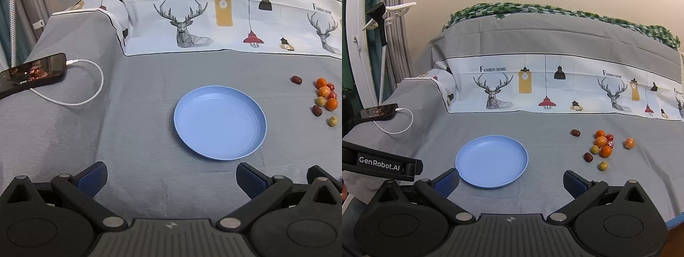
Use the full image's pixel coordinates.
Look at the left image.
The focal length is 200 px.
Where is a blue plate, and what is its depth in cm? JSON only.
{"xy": [219, 123], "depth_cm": 41.9}
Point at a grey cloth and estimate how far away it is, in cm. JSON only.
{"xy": [138, 145], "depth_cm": 39.5}
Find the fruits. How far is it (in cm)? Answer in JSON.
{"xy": [326, 97], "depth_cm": 45.1}
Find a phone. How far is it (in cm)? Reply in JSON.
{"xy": [30, 74], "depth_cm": 28.5}
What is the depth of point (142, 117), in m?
0.443
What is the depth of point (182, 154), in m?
0.379
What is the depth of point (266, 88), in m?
0.491
